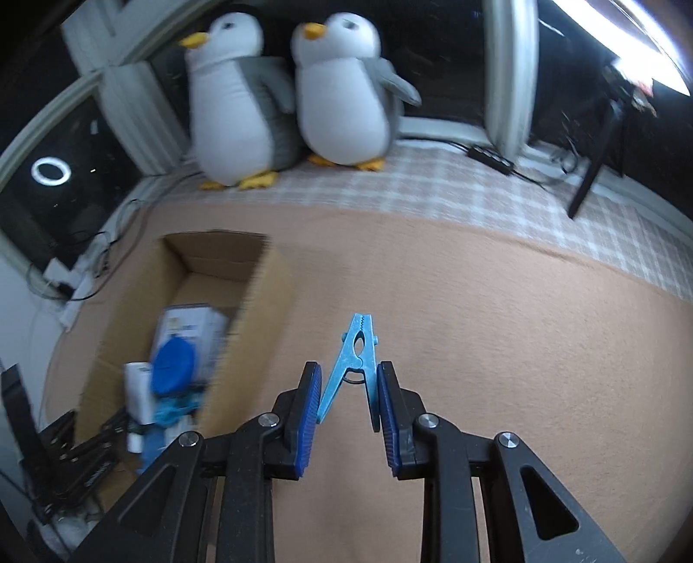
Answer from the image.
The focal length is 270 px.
(1) Is the separation between the light blue clothespin near (354, 355) and the camera under 5.3 cm?
Solution: No.
(2) The open cardboard box near (243, 312) — depth?
Solution: 15.5 cm.
(3) What's the depth to the checked cloth near (477, 195)?
Solution: 25.8 cm.
(4) Next, the distance between the open cardboard box near (243, 312) and the checked cloth near (477, 195).
Solution: 26.4 cm.
(5) So which is further, the surface at (236, 393) or the surface at (418, 318)?
Solution: The surface at (418, 318).
(6) distance from the light blue clothespin near (354, 355) to the surface at (422, 135)?
Solution: 34.9 cm.
(7) Camera-to-surface at (422, 135) range?
Solution: 32.4 cm.
(8) How far away does the surface at (371, 167) sit from the point where this was shot?
Solution: 30.9 cm.
